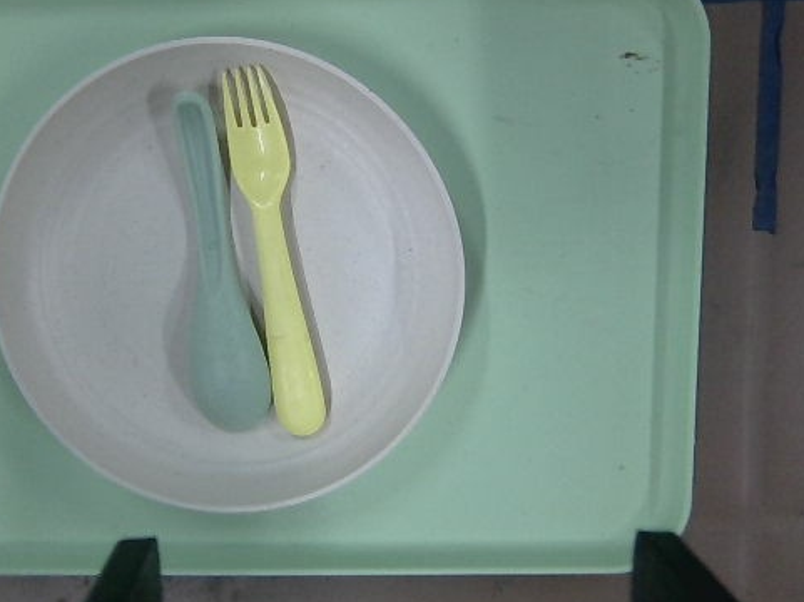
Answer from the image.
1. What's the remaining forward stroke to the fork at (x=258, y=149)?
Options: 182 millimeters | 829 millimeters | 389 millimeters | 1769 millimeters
182 millimeters
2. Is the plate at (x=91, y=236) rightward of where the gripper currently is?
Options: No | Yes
No
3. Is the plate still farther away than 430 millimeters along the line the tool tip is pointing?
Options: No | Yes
No
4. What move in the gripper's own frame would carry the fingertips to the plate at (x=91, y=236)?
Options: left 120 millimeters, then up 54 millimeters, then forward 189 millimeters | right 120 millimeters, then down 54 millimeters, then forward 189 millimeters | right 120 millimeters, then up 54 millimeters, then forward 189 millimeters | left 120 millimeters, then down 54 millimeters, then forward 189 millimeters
left 120 millimeters, then up 54 millimeters, then forward 189 millimeters
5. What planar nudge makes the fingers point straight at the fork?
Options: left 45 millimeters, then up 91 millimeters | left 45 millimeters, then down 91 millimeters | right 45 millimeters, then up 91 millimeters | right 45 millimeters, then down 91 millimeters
left 45 millimeters, then up 91 millimeters
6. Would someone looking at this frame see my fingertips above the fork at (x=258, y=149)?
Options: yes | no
no
